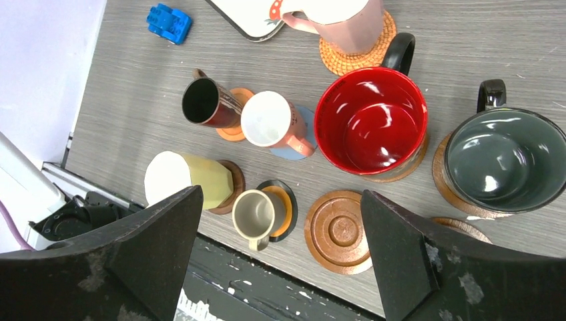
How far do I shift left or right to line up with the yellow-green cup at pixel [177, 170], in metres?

Roughly 0.134 metres to the left for the yellow-green cup at pixel [177, 170].

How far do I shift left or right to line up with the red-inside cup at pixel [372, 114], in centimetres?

Probably 11.3 centimetres to the right.

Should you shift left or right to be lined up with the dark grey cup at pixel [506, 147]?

I'd say right.

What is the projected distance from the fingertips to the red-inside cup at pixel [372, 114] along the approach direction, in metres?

0.197 metres in the pointing direction.

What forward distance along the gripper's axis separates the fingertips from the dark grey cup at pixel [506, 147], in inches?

About 4.9 inches along the axis.

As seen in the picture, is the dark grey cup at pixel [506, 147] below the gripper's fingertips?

No.

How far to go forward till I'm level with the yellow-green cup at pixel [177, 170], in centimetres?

14.2 centimetres or so.

